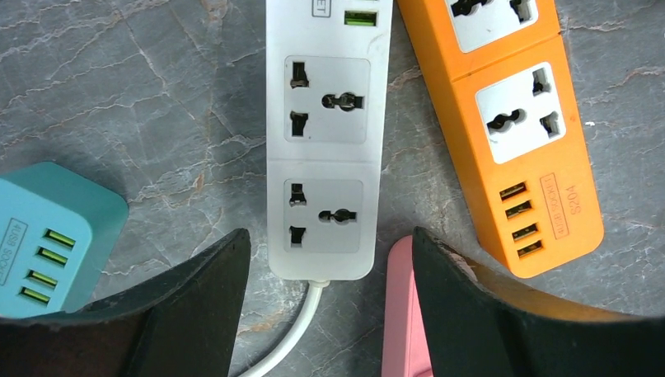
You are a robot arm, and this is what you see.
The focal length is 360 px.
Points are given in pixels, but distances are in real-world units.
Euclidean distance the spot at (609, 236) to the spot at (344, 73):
18.2 cm
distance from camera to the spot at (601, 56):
17.5 cm
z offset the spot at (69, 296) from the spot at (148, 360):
9.5 cm
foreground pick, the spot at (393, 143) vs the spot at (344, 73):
the spot at (344, 73)
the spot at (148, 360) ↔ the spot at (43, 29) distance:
16.6 cm
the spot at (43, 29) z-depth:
15.8 cm
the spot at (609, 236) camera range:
20.2 cm
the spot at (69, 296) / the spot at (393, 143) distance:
16.8 cm
